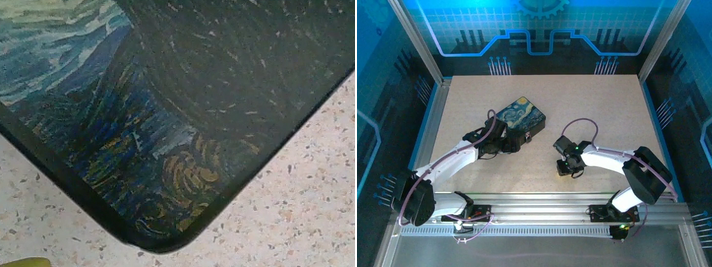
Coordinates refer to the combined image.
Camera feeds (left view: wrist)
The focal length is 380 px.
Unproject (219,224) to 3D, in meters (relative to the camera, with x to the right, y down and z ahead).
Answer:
(0.021, 0.045, 0.190)

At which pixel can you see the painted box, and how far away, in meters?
[217, 52], 0.100 meters

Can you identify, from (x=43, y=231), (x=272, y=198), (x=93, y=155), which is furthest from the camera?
(x=272, y=198)

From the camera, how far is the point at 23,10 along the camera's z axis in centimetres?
9.1

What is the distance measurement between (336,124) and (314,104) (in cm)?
10.6

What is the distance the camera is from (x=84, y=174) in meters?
0.094

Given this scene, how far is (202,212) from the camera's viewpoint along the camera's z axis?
3.94 inches

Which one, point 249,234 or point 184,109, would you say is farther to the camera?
point 249,234

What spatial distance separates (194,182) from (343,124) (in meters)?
0.135

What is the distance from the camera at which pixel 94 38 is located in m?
0.094

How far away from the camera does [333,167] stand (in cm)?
20.1

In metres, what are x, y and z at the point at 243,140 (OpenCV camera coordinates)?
(0.018, 0.002, 0.102)

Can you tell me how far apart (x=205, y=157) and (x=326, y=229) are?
0.438 ft

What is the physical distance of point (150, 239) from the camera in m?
0.098

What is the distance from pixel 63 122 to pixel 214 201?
4.3cm

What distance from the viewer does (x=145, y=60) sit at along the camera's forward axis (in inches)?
3.79

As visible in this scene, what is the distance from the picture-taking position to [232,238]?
191 millimetres
